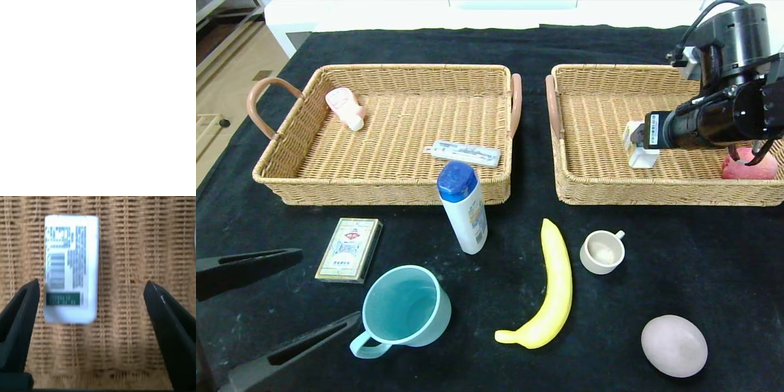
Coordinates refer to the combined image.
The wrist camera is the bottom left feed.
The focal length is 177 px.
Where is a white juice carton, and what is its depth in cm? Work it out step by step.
Location: (71, 267)
Opposite edges: (71, 215), (71, 324)
Apparent size = 324 - 215 = 109 px
True size ≈ 8.1 cm
Distance = focal length × true size / apparent size = 177 × 8.1 / 109 = 13.2 cm
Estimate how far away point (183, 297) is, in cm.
18.1
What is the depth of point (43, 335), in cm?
17.9
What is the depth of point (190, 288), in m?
0.181
